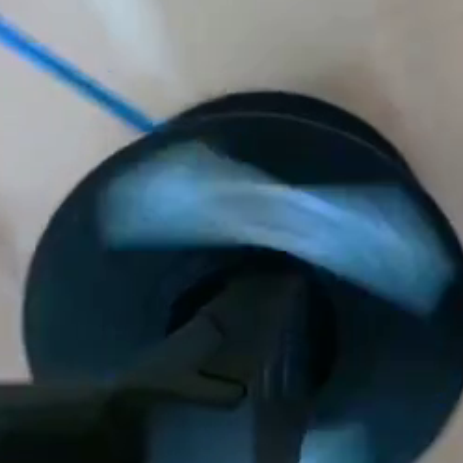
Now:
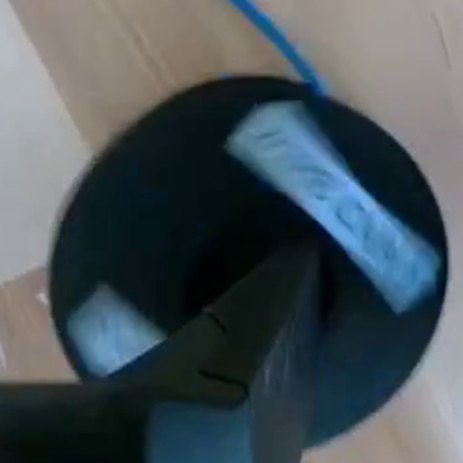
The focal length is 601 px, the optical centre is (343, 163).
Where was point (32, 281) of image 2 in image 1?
hidden
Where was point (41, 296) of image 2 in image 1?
hidden
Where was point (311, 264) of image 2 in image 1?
on the gripper
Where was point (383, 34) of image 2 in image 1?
out of view
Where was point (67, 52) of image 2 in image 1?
hidden
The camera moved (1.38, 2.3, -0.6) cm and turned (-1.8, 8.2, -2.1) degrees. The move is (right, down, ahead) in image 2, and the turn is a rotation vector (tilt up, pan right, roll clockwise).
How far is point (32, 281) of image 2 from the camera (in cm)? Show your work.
Match in image 1: hidden, so can't triangulate
Depth by eye ~ 11.7 cm
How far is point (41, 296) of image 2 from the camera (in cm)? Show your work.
Match in image 1: hidden, so can't triangulate
Depth by eye ~ 11.8 cm
